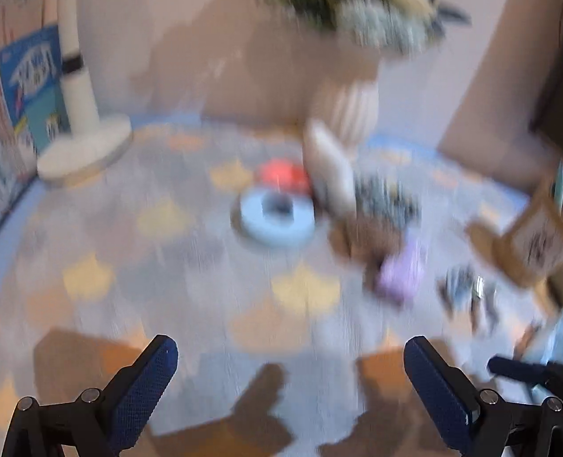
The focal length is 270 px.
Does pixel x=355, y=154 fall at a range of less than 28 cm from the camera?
No.
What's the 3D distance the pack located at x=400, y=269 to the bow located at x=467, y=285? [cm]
9.1 cm.
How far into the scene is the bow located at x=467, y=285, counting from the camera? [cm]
22.6 cm.
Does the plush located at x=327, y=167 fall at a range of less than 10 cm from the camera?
No.
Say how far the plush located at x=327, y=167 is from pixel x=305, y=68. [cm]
22.8 cm.
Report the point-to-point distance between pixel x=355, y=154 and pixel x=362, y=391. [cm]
30.2 cm.
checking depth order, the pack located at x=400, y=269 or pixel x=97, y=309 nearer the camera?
Pixel x=97, y=309.
